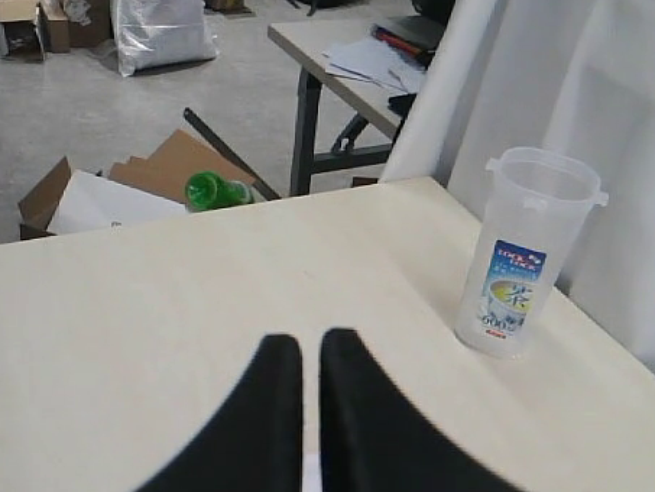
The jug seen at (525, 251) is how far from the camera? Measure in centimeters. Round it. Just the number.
60
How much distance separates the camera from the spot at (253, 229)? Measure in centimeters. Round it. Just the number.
78
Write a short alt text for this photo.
A clear plastic container stands on a pale table in front of a dark gripper.
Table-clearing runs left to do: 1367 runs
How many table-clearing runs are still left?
1367 runs
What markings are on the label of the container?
Lock&Lock lettering, a tea character and a volume
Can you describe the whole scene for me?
A dark two-fingered gripper reaches over a mostly empty, cream-coloured table with a plastic container on its right side. White fabric hangs along the right, and a green bottle and open cardboard show past the far edge. Further back are a desk with papers on it and a stuffed white bag on a grey floor.
